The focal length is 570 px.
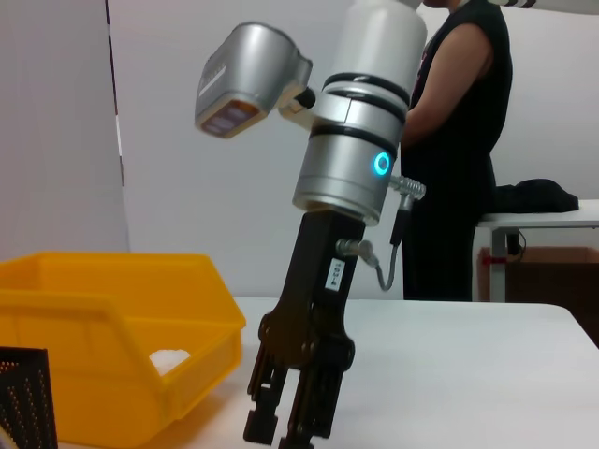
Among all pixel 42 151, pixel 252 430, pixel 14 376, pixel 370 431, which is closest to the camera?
pixel 14 376

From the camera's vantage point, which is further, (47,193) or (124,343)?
(47,193)

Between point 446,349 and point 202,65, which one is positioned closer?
point 446,349

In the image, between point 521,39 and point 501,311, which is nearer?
point 501,311

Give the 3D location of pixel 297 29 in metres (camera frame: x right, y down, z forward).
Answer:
(0.005, -0.267, 0.774)

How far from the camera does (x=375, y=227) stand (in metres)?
0.793

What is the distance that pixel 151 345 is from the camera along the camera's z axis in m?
0.523

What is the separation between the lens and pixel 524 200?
6.701ft

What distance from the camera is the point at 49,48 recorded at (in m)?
0.693

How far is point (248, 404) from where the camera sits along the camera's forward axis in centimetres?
48.6

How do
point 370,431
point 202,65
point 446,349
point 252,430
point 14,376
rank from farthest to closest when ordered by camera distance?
1. point 202,65
2. point 446,349
3. point 370,431
4. point 252,430
5. point 14,376

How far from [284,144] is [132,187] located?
240mm

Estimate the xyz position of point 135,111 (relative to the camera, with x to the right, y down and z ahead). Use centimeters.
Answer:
(-23.0, -16.8, 83.5)

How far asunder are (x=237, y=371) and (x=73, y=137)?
1.269 ft

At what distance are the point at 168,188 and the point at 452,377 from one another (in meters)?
0.500

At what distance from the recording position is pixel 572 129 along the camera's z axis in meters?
2.541

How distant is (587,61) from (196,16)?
223.0cm

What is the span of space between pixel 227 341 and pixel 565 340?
0.364m

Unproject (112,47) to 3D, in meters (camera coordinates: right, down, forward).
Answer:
(-0.259, -0.259, 0.826)

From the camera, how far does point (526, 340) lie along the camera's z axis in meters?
0.609

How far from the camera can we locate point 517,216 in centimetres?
194.0

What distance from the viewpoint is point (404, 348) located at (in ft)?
1.962

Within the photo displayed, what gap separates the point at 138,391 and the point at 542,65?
257.2 cm
